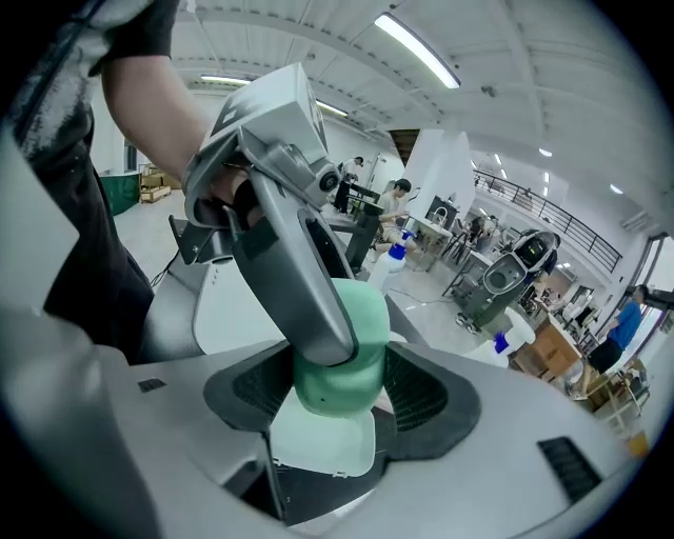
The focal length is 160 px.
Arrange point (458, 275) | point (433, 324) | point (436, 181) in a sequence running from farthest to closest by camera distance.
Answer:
point (436, 181), point (458, 275), point (433, 324)

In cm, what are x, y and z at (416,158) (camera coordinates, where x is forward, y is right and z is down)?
(289.7, 167.8, -226.5)

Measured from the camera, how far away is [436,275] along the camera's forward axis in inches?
100.43

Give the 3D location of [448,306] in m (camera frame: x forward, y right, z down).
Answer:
(1.914, 1.506, 0.609)

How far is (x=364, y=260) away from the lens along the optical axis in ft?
7.379

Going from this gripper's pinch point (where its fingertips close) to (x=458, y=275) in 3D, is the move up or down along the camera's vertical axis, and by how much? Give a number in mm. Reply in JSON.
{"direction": "down", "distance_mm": 120}

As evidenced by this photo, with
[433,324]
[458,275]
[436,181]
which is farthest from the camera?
[436,181]

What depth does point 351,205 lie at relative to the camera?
462.1 centimetres

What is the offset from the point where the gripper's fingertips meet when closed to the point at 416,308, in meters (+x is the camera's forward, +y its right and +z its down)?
(1.593, 0.902, 0.480)

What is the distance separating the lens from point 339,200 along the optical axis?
4173 millimetres

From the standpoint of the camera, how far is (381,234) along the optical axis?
7.180ft

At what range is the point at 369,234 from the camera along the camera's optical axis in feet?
1.271

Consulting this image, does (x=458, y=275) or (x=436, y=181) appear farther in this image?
(x=436, y=181)

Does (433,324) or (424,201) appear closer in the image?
(433,324)

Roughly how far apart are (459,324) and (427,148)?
3312mm

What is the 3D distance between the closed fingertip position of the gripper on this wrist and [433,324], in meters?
1.885

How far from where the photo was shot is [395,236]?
81.37 inches

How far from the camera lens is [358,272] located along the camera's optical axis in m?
0.444

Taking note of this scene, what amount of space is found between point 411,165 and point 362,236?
3.705 m

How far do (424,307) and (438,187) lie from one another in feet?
7.843

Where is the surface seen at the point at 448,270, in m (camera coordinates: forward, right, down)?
(2.394, 1.845, 0.121)

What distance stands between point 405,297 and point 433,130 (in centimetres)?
344.5

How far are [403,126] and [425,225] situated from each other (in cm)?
266.8

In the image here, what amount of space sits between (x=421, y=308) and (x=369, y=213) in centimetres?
176.0

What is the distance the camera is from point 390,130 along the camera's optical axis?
3437mm
